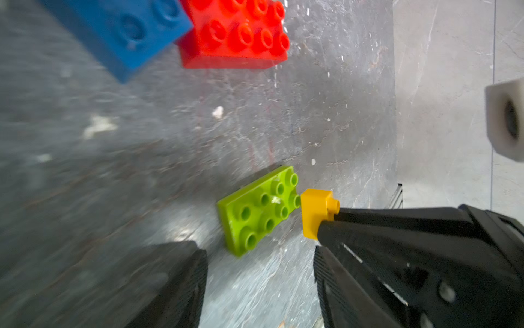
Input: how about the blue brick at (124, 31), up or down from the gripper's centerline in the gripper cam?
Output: Up.
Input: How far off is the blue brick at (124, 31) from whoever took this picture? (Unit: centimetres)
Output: 5.8 centimeters.
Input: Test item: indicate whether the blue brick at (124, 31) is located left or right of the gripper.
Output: Left.
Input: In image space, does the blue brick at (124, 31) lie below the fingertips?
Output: No.
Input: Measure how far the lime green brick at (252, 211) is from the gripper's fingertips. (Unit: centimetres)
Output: 2.5 centimeters.
